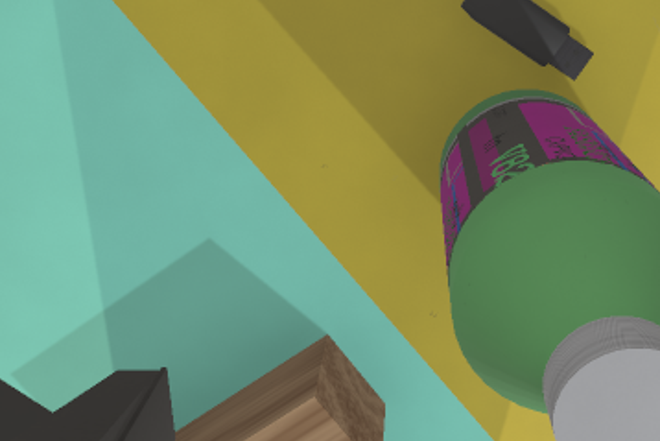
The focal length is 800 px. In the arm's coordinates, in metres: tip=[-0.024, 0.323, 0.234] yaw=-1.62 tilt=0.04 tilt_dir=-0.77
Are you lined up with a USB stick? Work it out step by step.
USB stick: at (524, 26)
Going straight down, the gripper lands at: (423, 128)
Offset right in the image ~ 0.035 m
Offset up in the image ~ 0.039 m
Image right, in the arm's axes = (cos(yaw), sin(yaw)) = (cos(-1.62), sin(-1.62)) = (-0.049, -0.999)
Image up, in the arm's axes = (-sin(yaw), cos(yaw)) = (0.999, -0.049)
Move = offset right * image right + offset up * image up = 0.035 * (-0.049, -0.999) + 0.039 * (0.999, -0.049) = (0.037, -0.037) m
New position = tip + move = (-0.024, 0.323) + (0.037, -0.037) = (0.013, 0.286) m
Length of the move = sqrt(0.037**2 + (-0.037)**2) = 0.052 m
Lined up (within 0.02 m)? 0.052 >= 0.02, so no
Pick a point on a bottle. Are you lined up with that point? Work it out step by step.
Bottle: at (572, 283)
Going straight down, the gripper lands at: (423, 128)
Offset right in the image ~ 0.030 m
Offset up in the image ~ -0.001 m
Image right, in the arm's axes = (cos(yaw), sin(yaw)) = (cos(-1.62), sin(-1.62)) = (-0.049, -0.999)
Image up, in the arm's axes = (-sin(yaw), cos(yaw)) = (0.999, -0.049)
Move = offset right * image right + offset up * image up = 0.030 * (-0.049, -0.999) + (-0.001) * (0.999, -0.049) = (-0.002, -0.030) m
New position = tip + move = (-0.024, 0.323) + (-0.002, -0.030) = (-0.026, 0.293) m
Length of the move = sqrt((-0.002)**2 + (-0.030)**2) = 0.030 m
Lined up (within 0.02 m)? 0.030 >= 0.02, so no
